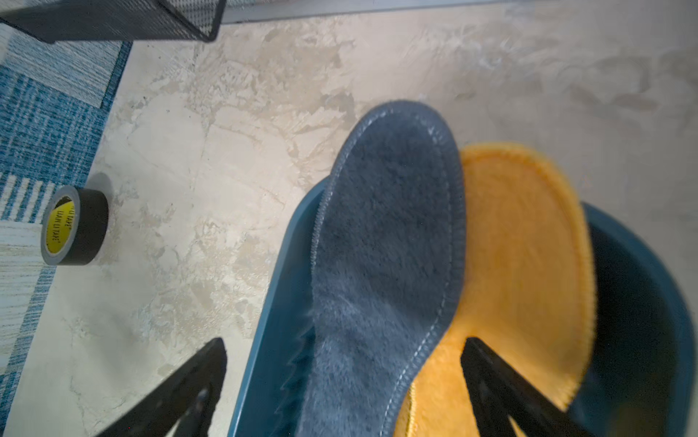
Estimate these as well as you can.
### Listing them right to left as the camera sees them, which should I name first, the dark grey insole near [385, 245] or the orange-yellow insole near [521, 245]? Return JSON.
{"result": "the orange-yellow insole"}

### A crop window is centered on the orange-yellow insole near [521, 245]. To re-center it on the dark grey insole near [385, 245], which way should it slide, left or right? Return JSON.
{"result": "left"}

